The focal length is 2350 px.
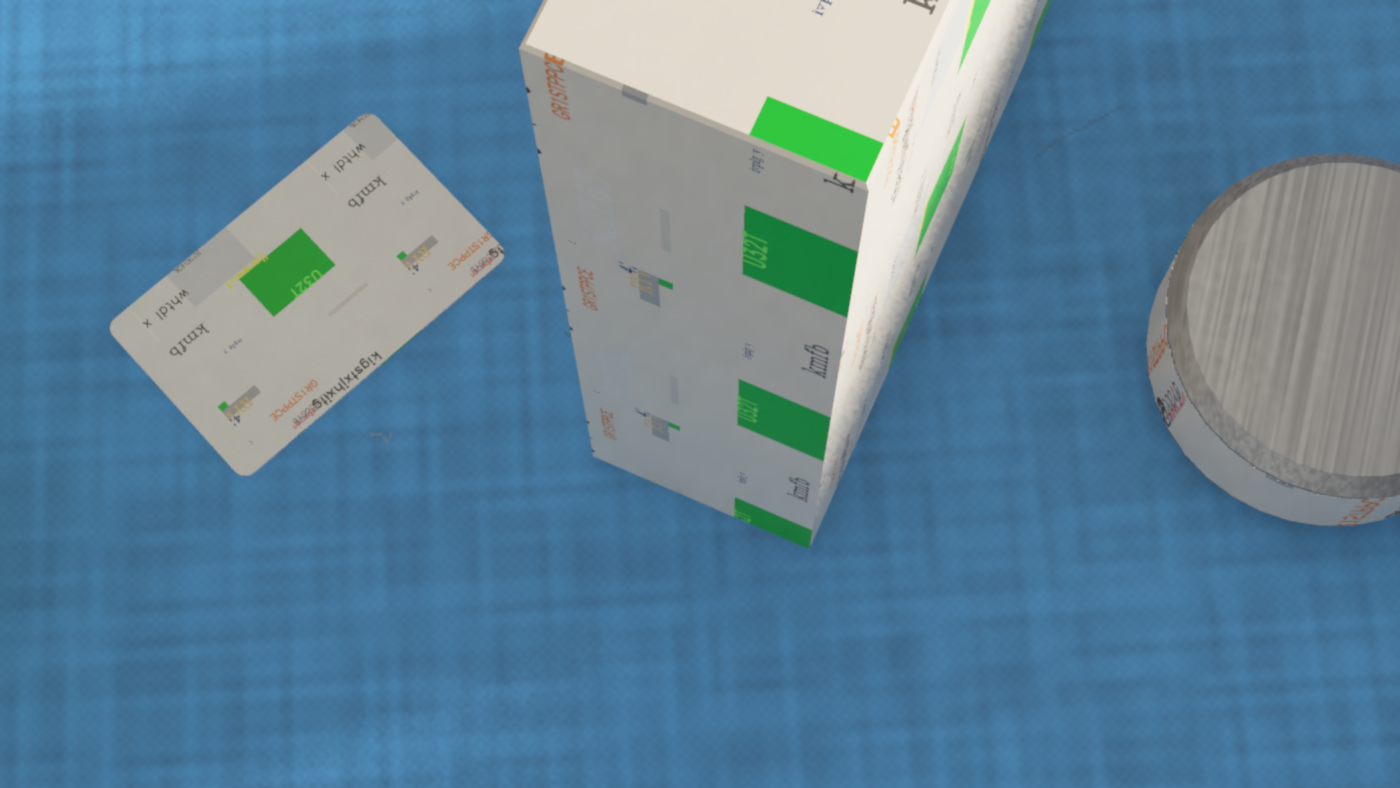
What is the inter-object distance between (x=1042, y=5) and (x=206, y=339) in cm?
22.1

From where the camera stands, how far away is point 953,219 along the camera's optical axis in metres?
0.58

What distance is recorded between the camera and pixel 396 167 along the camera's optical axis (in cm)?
59.4

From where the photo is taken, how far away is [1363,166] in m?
0.56

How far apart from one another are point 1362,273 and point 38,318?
321 millimetres

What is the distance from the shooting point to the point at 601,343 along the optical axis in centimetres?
47.9

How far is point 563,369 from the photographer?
0.58 meters

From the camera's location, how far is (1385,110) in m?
0.60

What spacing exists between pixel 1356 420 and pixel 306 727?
0.832 ft

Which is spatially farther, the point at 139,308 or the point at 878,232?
the point at 139,308

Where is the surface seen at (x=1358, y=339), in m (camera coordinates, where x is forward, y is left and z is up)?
(0.543, -0.152, 0.013)

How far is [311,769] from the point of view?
0.55 metres

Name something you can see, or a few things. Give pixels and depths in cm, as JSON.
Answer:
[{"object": "card", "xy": [306, 293], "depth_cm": 58.4}]

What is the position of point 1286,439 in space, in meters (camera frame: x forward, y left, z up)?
(0.536, -0.134, -0.010)

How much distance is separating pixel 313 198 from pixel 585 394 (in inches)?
4.41

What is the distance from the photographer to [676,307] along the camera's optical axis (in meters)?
0.44

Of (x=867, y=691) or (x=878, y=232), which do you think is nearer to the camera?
(x=878, y=232)

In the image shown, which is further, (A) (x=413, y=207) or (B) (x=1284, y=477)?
(A) (x=413, y=207)
